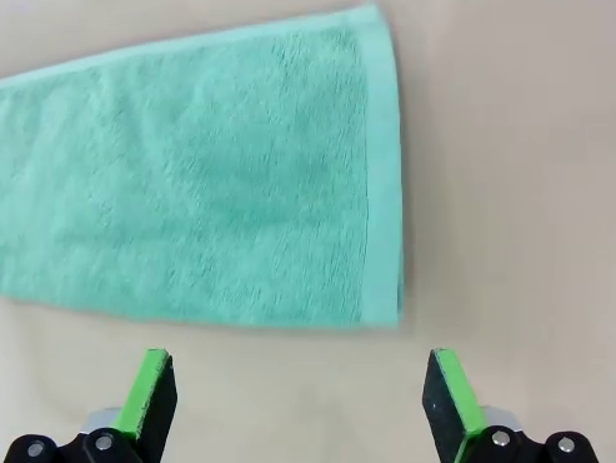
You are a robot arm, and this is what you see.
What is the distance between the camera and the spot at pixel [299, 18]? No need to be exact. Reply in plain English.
It's roughly 23 cm from the lens.
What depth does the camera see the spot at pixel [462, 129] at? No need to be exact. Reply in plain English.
The depth is 22 cm.
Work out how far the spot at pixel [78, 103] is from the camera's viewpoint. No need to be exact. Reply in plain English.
Roughly 27 cm from the viewpoint.
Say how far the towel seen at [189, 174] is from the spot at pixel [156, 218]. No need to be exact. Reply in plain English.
Close to 4 cm.
